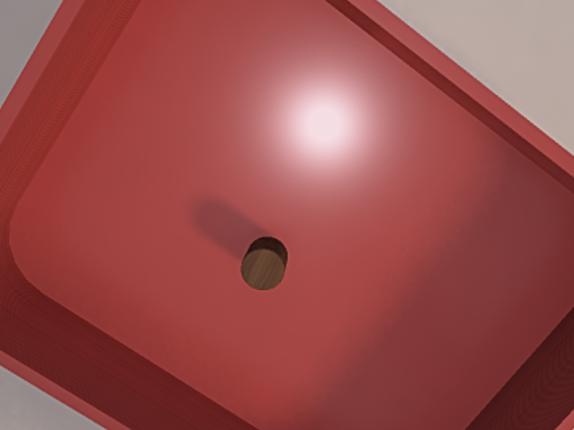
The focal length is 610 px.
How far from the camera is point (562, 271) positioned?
1.057 ft

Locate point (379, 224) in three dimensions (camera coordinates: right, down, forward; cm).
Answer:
(5.0, 0.6, 32.4)

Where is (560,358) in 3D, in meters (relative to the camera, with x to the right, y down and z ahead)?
(0.143, 0.075, 0.308)

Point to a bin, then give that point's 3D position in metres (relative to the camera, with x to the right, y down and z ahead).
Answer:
[376, 215], at (0.048, 0.001, 0.323)

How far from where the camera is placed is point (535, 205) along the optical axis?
316 millimetres

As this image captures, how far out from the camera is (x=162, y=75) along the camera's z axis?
315mm

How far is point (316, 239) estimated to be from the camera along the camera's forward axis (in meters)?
0.33

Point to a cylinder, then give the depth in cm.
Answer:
(264, 263), 30.7 cm

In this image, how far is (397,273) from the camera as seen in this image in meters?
0.33

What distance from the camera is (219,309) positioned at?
1.117 ft

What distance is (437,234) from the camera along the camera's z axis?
32.3 centimetres

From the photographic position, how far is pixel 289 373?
0.35 m
